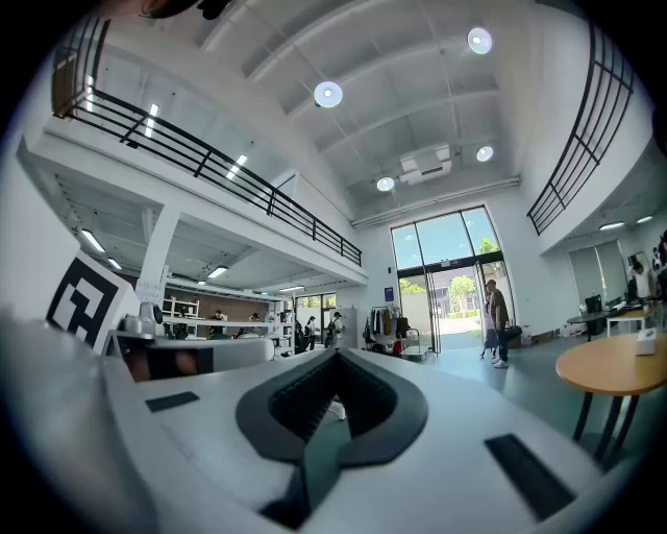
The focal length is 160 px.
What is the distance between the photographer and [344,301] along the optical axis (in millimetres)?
5301

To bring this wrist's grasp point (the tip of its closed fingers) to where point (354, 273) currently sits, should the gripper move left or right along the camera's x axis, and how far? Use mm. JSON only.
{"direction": "right", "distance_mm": 476}

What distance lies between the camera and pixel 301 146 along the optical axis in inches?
137.68

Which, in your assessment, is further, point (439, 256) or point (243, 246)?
point (439, 256)

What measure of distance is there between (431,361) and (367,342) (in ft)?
6.091

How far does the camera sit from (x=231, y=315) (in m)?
5.491

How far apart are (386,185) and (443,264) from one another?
2825 mm

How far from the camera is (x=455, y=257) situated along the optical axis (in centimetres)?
399.8

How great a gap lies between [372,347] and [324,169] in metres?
5.474

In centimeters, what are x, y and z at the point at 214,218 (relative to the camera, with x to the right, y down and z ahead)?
(-151.7, -64.1, 156.7)

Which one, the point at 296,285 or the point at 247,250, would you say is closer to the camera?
the point at 247,250

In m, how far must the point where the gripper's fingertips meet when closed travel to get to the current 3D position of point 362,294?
5.036

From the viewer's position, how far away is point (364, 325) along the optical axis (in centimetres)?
472.2

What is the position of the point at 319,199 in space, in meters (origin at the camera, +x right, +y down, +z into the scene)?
(-0.517, -1.950, 4.046)

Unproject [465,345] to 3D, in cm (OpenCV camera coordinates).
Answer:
(354.3, 208.8, 341.2)

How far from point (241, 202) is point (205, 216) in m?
0.522

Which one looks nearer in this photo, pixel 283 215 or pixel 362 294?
pixel 283 215

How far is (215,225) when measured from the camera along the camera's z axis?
5.207 feet

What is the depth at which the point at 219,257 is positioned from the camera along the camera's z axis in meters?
2.888

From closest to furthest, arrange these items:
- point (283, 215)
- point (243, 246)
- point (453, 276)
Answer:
point (243, 246)
point (283, 215)
point (453, 276)

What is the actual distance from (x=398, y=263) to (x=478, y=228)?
278.0 cm

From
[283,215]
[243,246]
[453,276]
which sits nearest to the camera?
[243,246]

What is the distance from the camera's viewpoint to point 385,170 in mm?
4294

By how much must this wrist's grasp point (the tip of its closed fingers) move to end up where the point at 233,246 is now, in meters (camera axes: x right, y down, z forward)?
(-1.932, -0.504, 2.472)

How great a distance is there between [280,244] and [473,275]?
5.007m

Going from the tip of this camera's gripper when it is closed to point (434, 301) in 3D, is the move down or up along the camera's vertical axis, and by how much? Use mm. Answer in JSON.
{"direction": "down", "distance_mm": 843}

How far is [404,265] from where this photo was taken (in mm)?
4765
